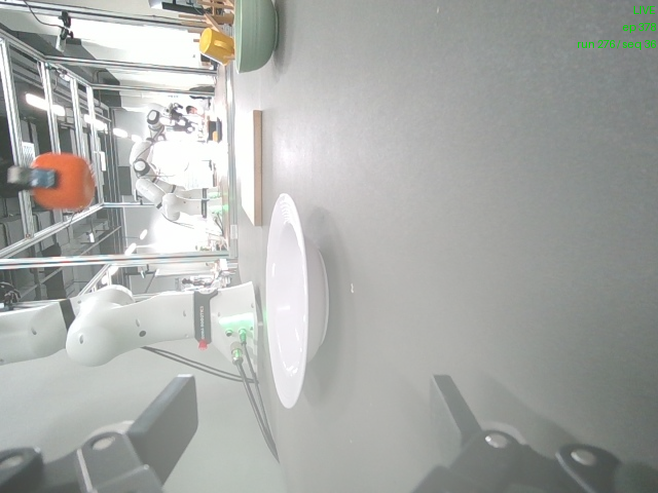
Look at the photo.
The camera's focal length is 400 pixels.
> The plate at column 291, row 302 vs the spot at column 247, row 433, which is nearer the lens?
The plate at column 291, row 302.
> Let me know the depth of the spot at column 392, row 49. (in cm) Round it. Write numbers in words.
Twenty-four centimetres.
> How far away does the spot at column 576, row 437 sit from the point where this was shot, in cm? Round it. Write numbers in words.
Thirteen centimetres.
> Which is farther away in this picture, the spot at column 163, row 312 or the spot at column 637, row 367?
The spot at column 163, row 312.
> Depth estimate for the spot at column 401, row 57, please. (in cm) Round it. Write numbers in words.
Twenty-three centimetres.
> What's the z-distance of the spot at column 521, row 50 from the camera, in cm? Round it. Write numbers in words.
Fourteen centimetres.
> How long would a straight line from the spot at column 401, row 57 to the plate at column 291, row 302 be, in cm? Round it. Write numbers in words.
Thirty-two centimetres.
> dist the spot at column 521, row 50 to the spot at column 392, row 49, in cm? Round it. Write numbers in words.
Eleven centimetres.
